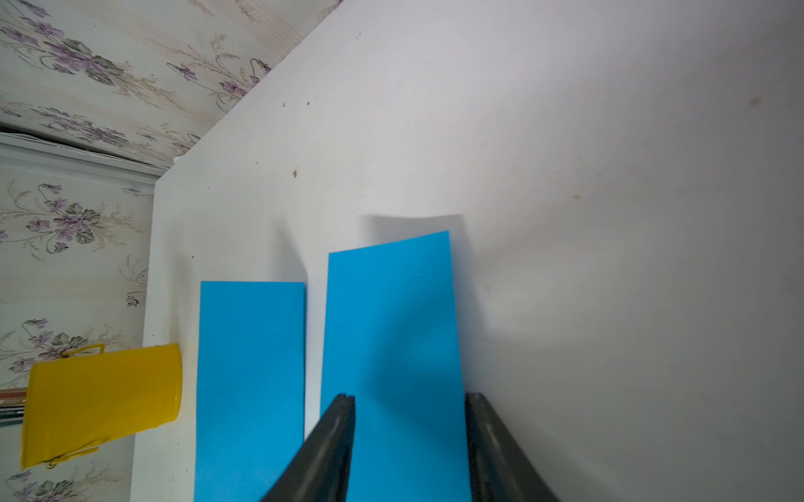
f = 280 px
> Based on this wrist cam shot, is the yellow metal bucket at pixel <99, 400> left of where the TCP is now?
yes
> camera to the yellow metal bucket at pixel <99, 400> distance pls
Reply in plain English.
Depth: 29.4 centimeters.
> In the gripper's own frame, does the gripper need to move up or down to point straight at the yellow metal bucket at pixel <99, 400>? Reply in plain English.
Move down.
